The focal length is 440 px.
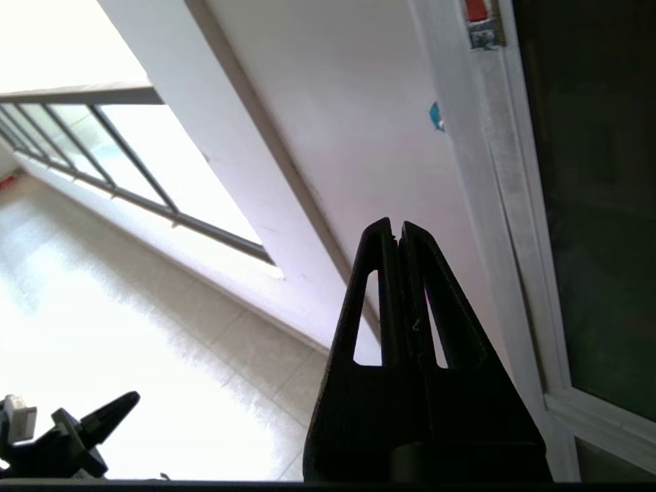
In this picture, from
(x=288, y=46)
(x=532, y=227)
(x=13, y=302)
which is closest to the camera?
(x=532, y=227)

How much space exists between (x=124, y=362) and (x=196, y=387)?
2.087 ft

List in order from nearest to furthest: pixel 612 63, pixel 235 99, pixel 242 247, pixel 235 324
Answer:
1. pixel 612 63
2. pixel 235 99
3. pixel 242 247
4. pixel 235 324

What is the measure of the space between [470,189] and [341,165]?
1.812 ft

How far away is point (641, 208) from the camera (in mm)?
280

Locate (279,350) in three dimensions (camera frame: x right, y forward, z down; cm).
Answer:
(-22.9, 214.6, 50.2)

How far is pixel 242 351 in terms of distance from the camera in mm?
2248

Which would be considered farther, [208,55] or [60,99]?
[60,99]

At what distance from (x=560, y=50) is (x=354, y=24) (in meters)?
0.448

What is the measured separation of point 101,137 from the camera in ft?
7.644

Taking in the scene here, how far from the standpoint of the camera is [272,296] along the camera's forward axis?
188.8 centimetres

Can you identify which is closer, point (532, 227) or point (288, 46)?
point (532, 227)

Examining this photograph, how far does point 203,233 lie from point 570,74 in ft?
6.462

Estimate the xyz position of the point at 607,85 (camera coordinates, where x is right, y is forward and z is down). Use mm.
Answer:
(164, 246, -94)

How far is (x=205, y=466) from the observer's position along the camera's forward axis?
73.76 inches

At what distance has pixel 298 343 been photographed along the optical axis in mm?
2118

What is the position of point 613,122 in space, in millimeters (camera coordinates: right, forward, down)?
(175, 258, -76)

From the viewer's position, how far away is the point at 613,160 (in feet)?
0.892

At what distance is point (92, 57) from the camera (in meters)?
1.827

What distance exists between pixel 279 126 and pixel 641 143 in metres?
0.809

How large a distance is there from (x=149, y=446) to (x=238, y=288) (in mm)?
820

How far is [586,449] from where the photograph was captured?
1.735 feet

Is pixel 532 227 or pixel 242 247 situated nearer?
pixel 532 227
